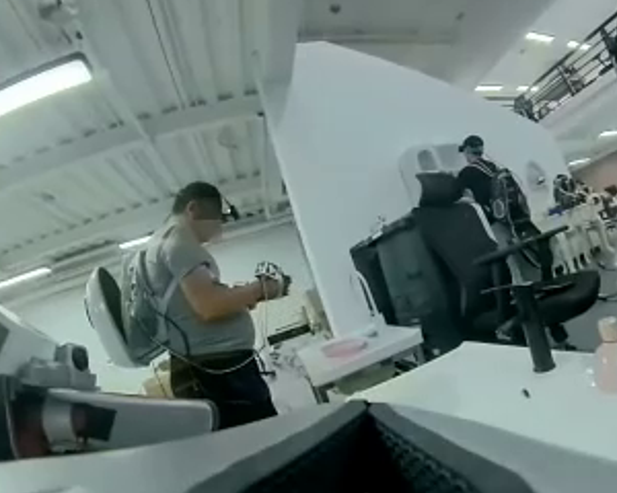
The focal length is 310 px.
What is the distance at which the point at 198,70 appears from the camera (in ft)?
6.986

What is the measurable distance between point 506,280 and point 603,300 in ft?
5.379

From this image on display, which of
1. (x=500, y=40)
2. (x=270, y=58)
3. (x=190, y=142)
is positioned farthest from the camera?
(x=500, y=40)

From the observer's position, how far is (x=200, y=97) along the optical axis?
2419 millimetres

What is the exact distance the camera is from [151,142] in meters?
2.437

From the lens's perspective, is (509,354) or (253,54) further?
(253,54)

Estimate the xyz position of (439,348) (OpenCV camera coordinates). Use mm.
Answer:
(694, 557, 1529)

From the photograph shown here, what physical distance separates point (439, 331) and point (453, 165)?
2.020m

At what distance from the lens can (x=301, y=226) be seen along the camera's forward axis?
202.5 cm

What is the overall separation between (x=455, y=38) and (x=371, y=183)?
5399 mm

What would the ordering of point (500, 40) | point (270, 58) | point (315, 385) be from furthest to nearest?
point (500, 40), point (270, 58), point (315, 385)

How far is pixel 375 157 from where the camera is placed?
2850mm

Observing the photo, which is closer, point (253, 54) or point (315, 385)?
point (315, 385)

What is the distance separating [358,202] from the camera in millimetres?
2705

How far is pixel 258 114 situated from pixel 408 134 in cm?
149.8

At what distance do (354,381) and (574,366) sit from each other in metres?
0.818

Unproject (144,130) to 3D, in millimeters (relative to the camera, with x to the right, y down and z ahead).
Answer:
(-1288, -891, 2291)

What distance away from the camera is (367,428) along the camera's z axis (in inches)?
3.70

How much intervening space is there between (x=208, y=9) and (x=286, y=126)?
2.974 ft

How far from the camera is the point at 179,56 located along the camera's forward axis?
193.9 cm

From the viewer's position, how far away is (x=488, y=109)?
3.244 m

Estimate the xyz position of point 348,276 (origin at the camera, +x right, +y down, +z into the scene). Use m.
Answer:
(0.252, 0.190, 1.957)

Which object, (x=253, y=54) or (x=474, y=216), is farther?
(x=253, y=54)
